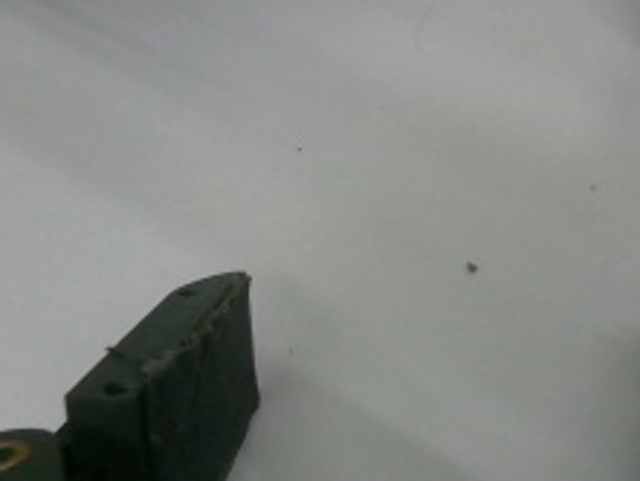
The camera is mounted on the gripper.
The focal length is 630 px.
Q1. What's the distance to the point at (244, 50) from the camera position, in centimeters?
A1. About 14.7 cm from the camera.

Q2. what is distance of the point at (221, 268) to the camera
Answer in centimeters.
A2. Depth: 12.2 cm.

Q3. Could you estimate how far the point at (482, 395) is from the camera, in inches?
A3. Roughly 4.1 in from the viewpoint.

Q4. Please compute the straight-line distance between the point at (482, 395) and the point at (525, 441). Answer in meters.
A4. Roughly 0.010 m in a straight line.

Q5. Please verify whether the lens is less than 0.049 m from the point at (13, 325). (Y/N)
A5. N.

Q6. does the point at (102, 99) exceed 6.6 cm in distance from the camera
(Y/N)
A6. Y.

